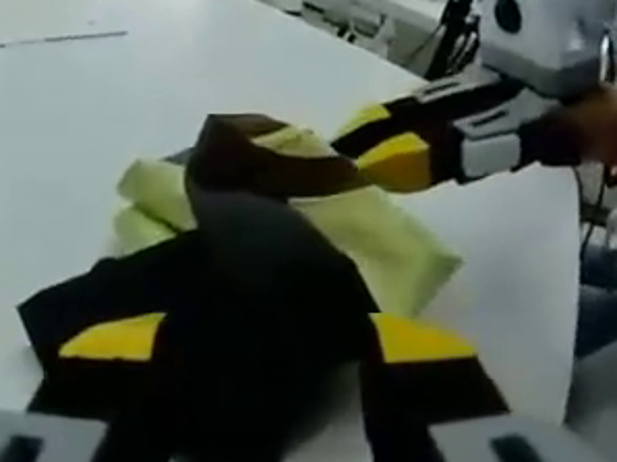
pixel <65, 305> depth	0.150 meters
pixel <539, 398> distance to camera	0.231 meters
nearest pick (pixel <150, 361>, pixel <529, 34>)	pixel <150, 361>
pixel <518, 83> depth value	0.247 meters
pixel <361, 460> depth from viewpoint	0.175 meters
